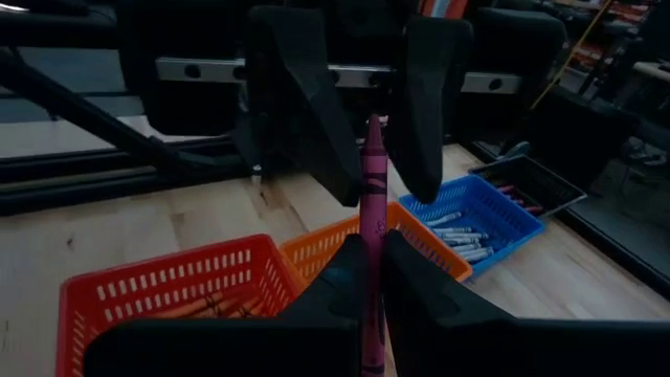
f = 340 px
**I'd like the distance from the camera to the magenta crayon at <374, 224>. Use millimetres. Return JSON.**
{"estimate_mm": 99}

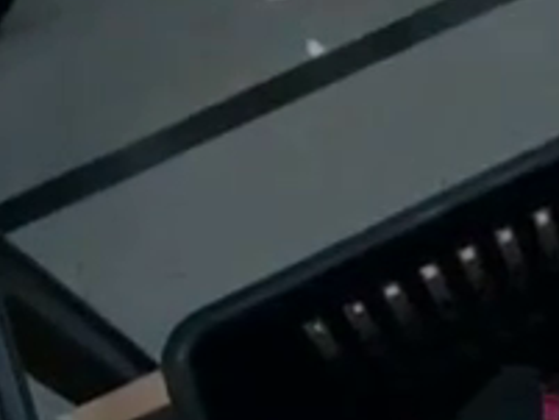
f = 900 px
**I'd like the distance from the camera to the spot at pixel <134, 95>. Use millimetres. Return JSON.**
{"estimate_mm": 1640}

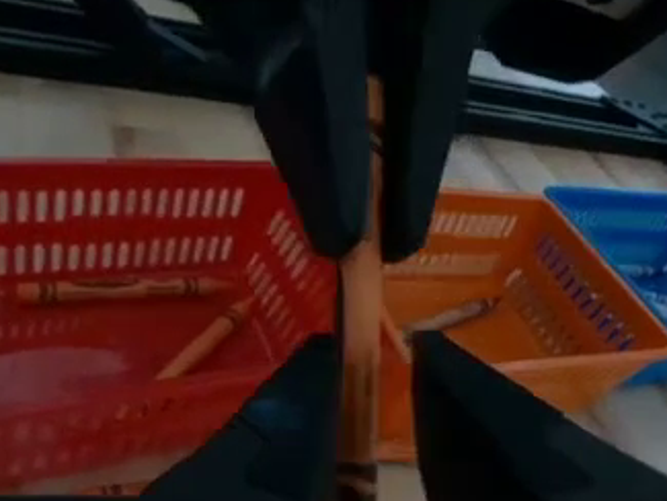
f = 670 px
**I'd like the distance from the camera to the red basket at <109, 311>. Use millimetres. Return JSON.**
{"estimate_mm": 279}

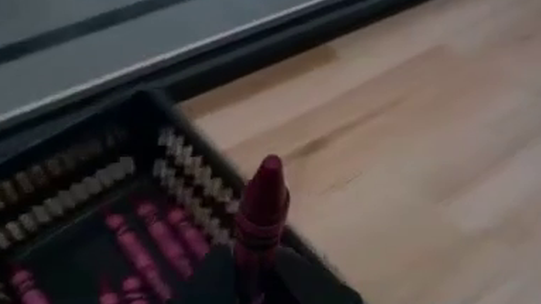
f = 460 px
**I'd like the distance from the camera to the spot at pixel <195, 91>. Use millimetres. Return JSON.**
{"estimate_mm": 275}

